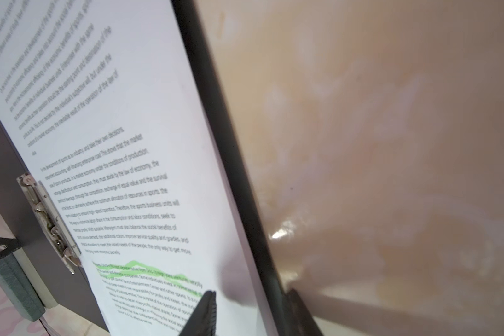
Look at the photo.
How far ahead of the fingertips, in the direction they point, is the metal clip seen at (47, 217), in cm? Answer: 10.3
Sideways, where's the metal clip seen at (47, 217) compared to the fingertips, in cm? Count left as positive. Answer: 18.8
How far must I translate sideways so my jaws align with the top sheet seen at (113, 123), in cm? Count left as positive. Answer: 6.1
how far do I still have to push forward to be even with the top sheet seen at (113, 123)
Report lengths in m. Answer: 0.037
